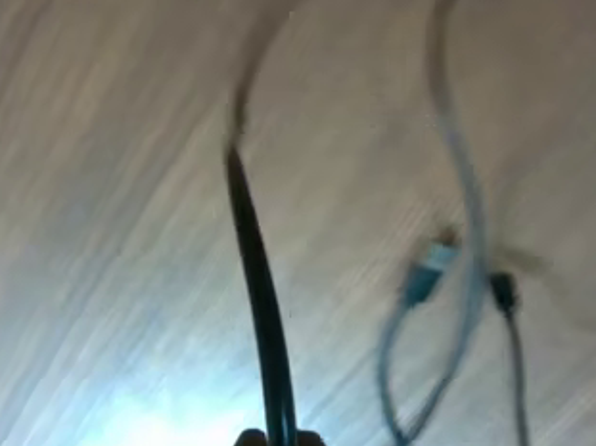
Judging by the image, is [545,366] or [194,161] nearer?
[545,366]

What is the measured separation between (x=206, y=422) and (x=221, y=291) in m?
0.08

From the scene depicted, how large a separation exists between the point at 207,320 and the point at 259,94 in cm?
12.5

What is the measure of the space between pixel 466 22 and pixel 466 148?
2.16 inches

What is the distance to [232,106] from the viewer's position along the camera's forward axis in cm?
31.9

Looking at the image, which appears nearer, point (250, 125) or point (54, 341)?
point (250, 125)

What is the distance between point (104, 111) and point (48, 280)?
112 mm

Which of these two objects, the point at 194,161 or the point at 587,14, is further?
the point at 194,161

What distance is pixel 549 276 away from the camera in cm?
27.6

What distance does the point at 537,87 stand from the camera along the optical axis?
267mm

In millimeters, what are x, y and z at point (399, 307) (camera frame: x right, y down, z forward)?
(49, 41, 301)

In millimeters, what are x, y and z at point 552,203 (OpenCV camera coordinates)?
(110, -8, 271)

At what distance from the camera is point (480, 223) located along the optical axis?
28.3 cm

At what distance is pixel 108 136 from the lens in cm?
34.9

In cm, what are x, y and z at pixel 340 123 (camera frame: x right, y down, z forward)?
(2.0, -4.8, 30.0)

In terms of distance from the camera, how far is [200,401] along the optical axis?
351 millimetres

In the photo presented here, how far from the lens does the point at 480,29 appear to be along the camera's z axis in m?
0.27

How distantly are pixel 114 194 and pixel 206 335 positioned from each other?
0.316 feet

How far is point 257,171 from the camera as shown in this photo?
0.32 metres

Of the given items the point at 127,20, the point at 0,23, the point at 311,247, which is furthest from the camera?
the point at 0,23

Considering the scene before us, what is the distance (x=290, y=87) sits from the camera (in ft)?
1.00

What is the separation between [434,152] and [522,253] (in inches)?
2.36

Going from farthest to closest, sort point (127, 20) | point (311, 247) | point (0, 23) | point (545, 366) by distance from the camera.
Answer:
point (0, 23)
point (127, 20)
point (311, 247)
point (545, 366)
